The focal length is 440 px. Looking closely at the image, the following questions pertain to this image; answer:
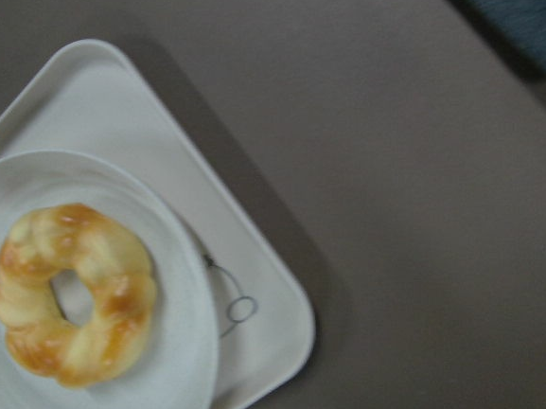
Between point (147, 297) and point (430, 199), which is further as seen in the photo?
point (147, 297)

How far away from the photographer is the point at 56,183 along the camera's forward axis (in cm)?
25.7

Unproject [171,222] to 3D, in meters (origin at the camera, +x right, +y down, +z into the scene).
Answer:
(-0.054, 0.009, 0.233)

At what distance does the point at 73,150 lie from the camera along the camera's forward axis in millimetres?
258

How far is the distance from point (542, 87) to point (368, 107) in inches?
2.86

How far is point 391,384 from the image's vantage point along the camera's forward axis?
8.52 inches

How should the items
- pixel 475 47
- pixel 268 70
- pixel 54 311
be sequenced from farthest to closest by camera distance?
pixel 54 311
pixel 268 70
pixel 475 47

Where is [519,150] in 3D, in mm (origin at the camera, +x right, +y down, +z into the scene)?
(107, -24, 192)

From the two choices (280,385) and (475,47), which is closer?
(475,47)

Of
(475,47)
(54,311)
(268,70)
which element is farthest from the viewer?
(54,311)

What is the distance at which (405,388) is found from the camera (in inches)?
8.45

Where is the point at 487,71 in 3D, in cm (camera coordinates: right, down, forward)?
(9.4, -5.8, 19.3)

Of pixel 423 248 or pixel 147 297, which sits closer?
pixel 423 248

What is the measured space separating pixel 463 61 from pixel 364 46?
0.044m

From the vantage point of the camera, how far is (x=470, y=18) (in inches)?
7.60

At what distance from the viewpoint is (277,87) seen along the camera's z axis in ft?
0.720

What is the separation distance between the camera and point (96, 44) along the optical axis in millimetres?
241

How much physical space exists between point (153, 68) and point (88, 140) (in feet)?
0.193

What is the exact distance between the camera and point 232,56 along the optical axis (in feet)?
0.741

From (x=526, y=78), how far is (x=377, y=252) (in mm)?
100

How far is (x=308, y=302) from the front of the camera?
22.2cm

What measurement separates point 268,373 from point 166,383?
6.1 centimetres

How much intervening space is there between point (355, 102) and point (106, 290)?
0.526ft
